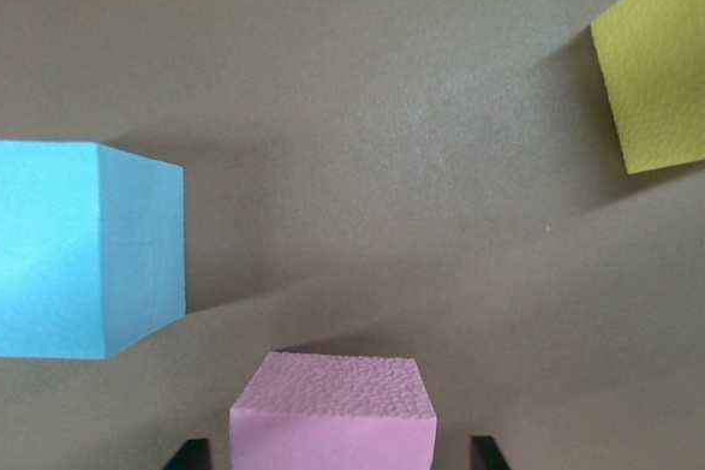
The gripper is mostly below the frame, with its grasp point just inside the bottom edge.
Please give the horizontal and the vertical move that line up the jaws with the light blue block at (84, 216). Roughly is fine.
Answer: Left by 7 cm / up by 8 cm
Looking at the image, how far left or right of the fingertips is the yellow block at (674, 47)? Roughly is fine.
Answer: Right by 10 cm
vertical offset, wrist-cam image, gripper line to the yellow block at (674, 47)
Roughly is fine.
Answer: Up by 13 cm
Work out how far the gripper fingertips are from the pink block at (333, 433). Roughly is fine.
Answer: 3 cm
